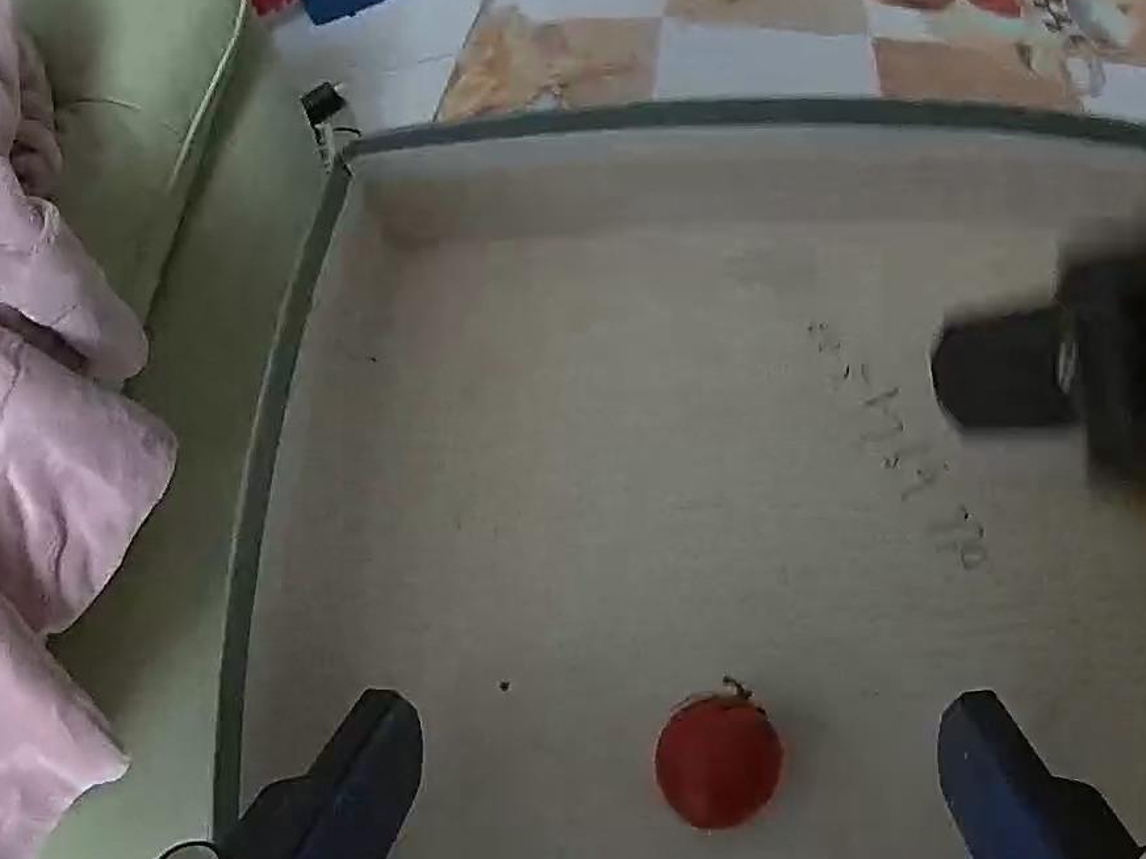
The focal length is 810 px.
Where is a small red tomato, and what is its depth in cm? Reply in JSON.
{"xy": [718, 750], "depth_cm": 11.6}
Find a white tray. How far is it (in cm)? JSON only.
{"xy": [586, 472], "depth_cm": 15.3}
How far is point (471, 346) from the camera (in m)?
0.167
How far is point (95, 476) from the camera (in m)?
0.313
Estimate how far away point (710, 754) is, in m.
0.116
